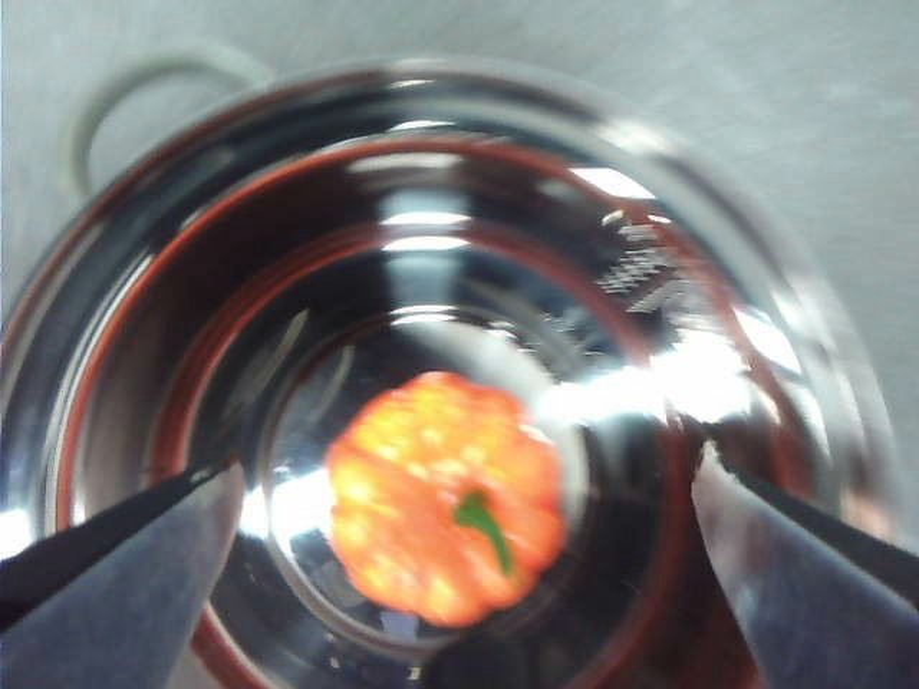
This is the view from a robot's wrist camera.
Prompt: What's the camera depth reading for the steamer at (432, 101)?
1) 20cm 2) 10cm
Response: 1

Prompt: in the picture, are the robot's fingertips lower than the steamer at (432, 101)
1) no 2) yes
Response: 2

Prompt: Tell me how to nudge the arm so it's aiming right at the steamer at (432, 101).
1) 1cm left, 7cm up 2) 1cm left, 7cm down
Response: 1

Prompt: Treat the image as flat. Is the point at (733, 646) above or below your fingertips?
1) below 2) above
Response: 1

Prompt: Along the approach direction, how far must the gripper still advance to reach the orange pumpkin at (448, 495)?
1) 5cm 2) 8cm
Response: 1

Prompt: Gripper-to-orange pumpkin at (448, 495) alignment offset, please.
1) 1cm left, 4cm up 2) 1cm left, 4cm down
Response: 2

